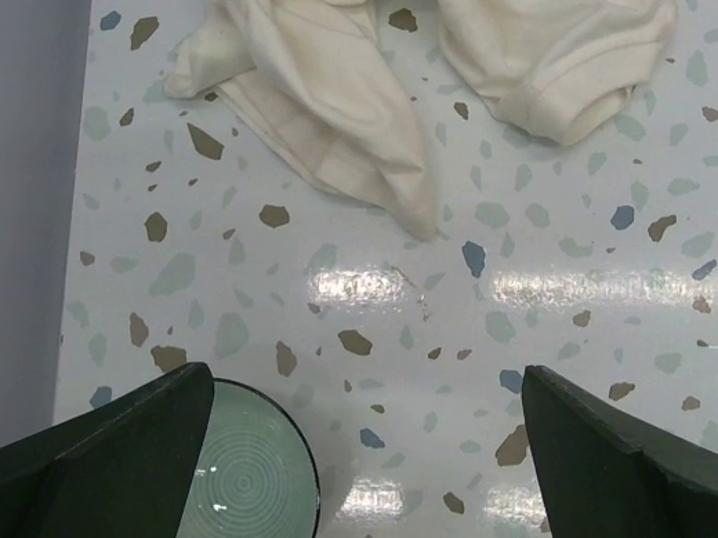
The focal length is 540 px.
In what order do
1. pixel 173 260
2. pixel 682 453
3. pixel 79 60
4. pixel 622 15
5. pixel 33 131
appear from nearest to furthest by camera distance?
pixel 682 453
pixel 622 15
pixel 173 260
pixel 33 131
pixel 79 60

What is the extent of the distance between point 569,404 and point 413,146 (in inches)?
7.81

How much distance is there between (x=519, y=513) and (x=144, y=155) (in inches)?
12.37

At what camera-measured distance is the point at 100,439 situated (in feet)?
0.303

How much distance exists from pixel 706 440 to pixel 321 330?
0.224 meters

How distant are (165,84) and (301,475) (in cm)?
25.2

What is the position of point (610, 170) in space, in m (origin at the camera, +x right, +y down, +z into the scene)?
(0.148, -0.058, 0.308)

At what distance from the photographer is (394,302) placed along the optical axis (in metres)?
0.316

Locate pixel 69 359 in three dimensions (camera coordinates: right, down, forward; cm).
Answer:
(-17.8, 5.6, 34.1)

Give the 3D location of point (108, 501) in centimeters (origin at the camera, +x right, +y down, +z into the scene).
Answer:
(-4.4, 4.1, 9.5)

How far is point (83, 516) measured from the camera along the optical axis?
3.45 inches

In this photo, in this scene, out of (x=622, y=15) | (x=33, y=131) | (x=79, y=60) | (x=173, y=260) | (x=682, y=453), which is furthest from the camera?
(x=79, y=60)

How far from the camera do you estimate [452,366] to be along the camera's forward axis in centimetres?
30.5

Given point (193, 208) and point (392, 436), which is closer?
point (392, 436)

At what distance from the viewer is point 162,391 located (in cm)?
11.8

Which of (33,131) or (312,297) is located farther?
(33,131)

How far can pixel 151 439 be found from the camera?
0.111 metres

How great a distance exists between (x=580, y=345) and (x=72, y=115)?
14.77 inches

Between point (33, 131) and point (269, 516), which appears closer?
point (269, 516)

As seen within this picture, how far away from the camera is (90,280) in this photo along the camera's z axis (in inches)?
13.65

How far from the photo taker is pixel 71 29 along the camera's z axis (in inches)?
15.70

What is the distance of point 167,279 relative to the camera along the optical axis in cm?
33.9

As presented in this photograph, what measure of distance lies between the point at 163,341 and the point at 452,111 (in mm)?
225
